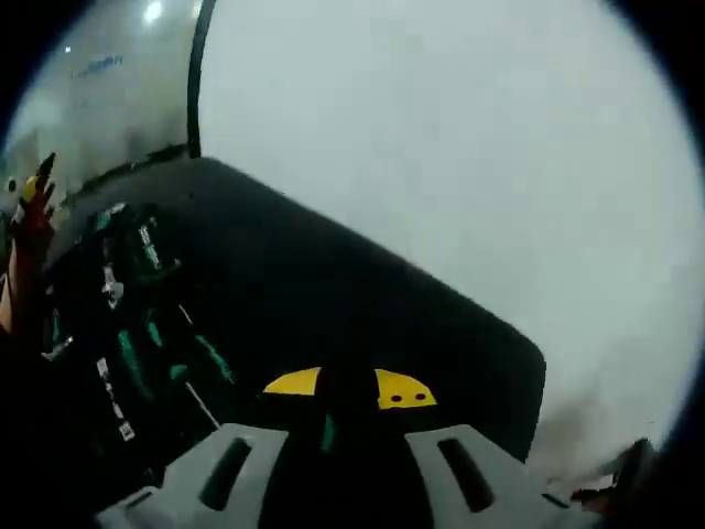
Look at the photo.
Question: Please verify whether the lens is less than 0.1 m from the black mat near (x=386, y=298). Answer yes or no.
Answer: no

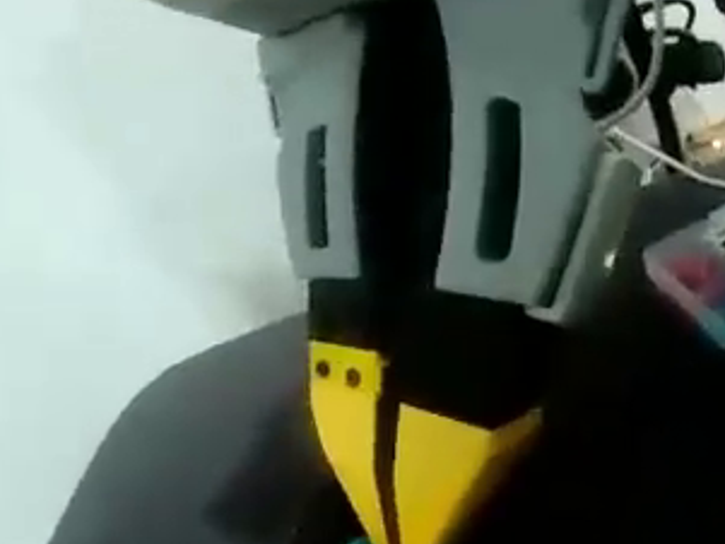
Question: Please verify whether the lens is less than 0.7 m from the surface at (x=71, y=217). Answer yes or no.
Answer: yes

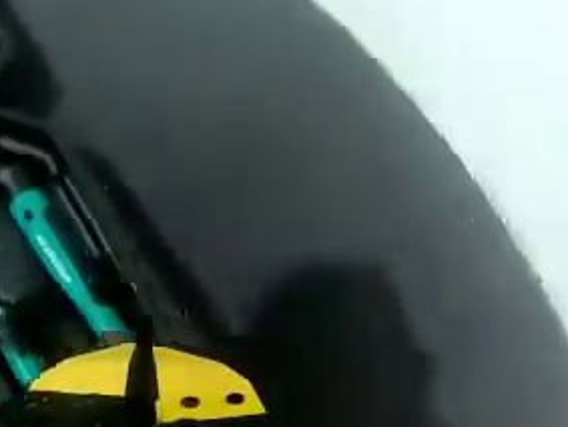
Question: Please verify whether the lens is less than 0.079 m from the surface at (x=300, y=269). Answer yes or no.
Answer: no

